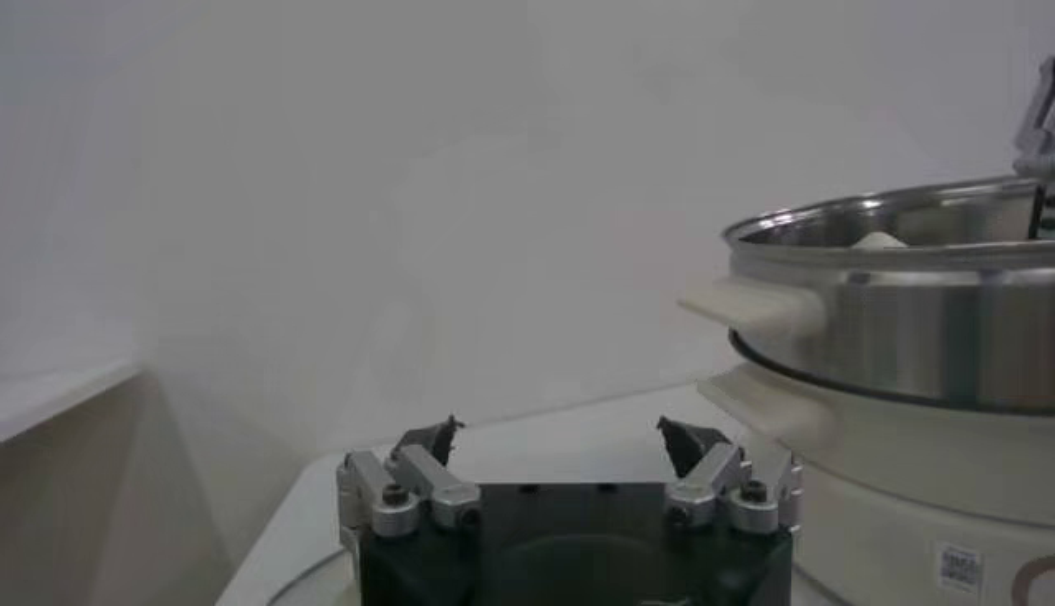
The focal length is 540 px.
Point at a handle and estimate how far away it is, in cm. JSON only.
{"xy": [760, 308], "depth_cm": 27.9}
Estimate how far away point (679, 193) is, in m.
0.650
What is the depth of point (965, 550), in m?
0.249
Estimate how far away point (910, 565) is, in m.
0.267
